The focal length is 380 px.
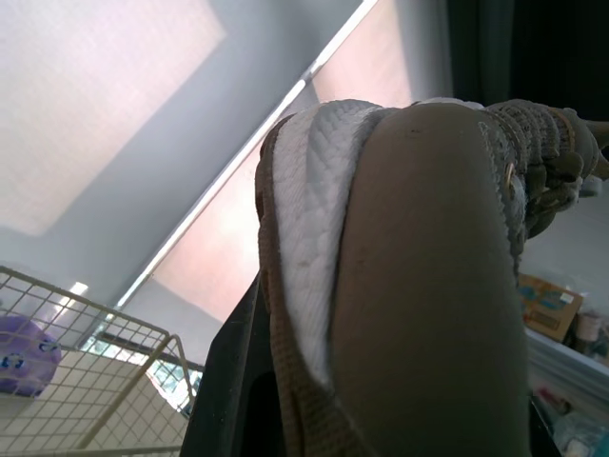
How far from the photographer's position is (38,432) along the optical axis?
0.46 m

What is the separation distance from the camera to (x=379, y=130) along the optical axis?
0.08 m

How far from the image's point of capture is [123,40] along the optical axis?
79.0 centimetres

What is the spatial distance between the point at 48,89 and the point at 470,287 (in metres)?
0.88

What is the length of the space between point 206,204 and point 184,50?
43.1 centimetres

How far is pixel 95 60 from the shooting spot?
0.76 meters

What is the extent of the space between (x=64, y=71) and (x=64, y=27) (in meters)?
0.08

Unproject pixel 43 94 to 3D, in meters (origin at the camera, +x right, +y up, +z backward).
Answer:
(-0.506, 0.253, -0.712)

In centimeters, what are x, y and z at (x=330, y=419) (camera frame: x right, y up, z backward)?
(0.4, -2.9, -5.5)

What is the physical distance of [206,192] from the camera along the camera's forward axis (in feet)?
3.67

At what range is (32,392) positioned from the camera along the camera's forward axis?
0.48 metres

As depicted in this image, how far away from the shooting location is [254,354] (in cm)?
6.1

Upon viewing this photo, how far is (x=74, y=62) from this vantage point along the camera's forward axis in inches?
28.87

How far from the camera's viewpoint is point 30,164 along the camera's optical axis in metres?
0.74

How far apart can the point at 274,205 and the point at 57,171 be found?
35.25 inches

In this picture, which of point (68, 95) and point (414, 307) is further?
point (68, 95)

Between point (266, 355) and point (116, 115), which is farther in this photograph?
point (116, 115)

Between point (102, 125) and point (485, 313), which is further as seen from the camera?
point (102, 125)

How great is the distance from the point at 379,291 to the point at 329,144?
3.1cm

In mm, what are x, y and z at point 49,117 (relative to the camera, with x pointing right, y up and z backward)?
(-510, 216, -736)

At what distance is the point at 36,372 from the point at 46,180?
45.3 cm
